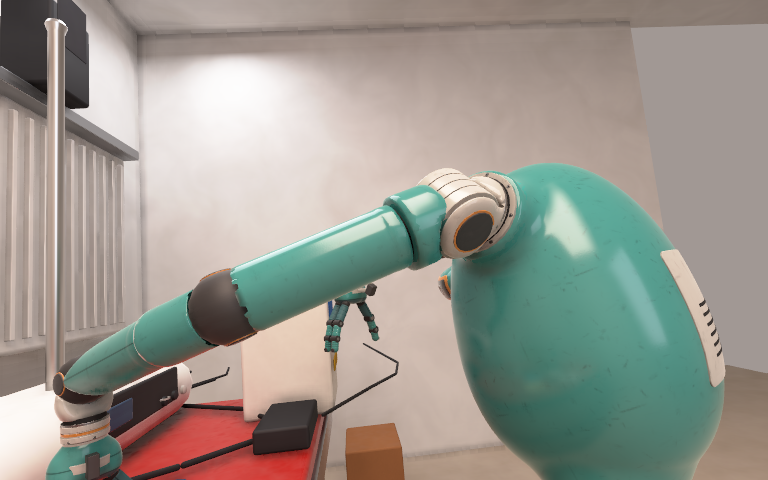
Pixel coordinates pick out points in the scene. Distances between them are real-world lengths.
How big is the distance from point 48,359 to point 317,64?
2320 mm

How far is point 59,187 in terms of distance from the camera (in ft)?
3.263

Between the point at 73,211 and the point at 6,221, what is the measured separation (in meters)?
0.311

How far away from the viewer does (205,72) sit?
2622 millimetres

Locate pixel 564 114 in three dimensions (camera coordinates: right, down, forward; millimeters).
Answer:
(1279, -889, 2796)

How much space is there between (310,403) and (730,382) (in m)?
3.929

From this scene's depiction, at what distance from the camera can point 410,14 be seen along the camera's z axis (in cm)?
264.3

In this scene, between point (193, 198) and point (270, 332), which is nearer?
point (270, 332)

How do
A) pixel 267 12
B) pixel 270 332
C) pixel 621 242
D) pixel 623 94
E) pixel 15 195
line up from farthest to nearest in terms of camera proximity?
1. pixel 623 94
2. pixel 267 12
3. pixel 15 195
4. pixel 270 332
5. pixel 621 242

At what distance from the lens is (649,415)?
0.473 meters

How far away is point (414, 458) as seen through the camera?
2423 millimetres

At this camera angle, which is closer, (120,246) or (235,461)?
(235,461)

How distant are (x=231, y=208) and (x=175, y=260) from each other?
468 mm

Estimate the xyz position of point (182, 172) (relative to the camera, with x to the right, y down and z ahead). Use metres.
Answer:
(-1.294, -0.434, 2.535)

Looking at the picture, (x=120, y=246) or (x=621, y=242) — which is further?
(x=120, y=246)

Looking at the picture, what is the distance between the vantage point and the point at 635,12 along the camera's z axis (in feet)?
9.280

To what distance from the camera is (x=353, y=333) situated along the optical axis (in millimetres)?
2506

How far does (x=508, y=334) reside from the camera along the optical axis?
0.551 metres

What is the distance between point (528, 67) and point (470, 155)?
2.601 feet

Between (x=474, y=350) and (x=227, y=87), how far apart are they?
8.596 ft

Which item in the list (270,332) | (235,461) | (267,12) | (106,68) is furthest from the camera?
(267,12)

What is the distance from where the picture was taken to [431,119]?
8.896 feet

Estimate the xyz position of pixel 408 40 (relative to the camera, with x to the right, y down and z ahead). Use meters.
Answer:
(0.172, -1.398, 2.765)
